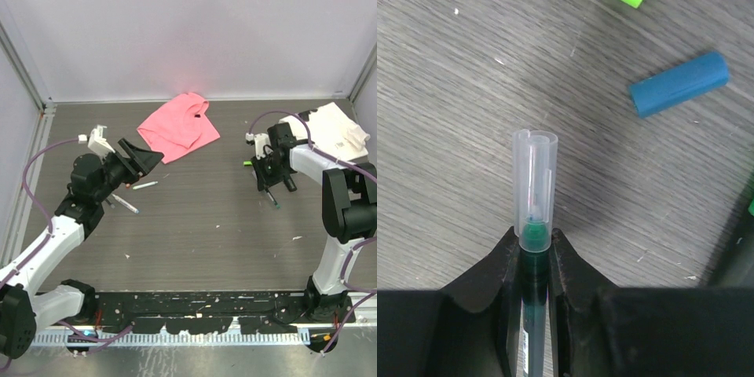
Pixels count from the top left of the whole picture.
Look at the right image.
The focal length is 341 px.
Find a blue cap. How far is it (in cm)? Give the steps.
Pixel: (679, 82)
Edges: (673, 67), (687, 100)
Apparent span = √((687 − 673)² + (100 − 67)²) = 36 px
Actual span ≈ 1.2 cm
Depth = focal length × actual span / apparent span = 341 × 1.2 / 36 = 11.4 cm
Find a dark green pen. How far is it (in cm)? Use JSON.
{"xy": [532, 315], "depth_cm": 11.9}
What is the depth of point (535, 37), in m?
0.119
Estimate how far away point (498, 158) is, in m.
0.142
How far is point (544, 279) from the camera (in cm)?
11.6
